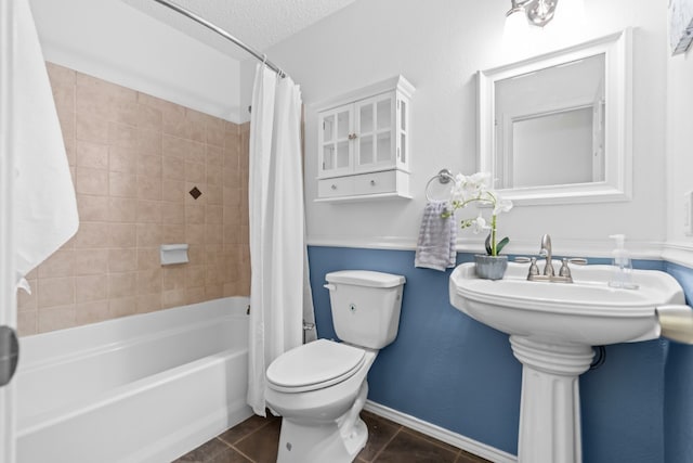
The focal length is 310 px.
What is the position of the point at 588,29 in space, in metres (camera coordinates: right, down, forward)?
(0.95, -0.79, 1.23)

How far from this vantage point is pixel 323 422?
129 centimetres

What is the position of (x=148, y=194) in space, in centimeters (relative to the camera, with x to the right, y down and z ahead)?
(-127, -24, 201)

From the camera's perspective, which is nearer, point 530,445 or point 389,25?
point 530,445

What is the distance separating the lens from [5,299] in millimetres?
306

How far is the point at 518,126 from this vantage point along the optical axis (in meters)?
1.39

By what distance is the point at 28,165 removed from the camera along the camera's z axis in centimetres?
64

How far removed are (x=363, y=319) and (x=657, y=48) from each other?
62.5 inches

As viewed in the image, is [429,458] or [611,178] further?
[429,458]

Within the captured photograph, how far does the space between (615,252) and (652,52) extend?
0.73m

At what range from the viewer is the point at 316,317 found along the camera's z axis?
6.69 feet

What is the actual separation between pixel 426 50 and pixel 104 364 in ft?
7.96

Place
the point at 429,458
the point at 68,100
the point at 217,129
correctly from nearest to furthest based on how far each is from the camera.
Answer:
the point at 429,458, the point at 68,100, the point at 217,129

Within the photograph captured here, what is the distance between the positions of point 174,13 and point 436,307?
2.40m

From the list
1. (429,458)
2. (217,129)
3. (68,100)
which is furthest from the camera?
(217,129)

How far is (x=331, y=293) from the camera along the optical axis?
1.74m

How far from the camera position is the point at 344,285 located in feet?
5.51

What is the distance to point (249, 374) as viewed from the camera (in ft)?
5.70

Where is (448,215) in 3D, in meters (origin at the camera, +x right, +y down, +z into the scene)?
(0.47, -0.08, 1.45)

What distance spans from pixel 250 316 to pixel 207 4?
6.19ft

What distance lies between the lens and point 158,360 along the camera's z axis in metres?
1.97

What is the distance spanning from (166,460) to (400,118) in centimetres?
194

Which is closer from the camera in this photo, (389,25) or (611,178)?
(611,178)
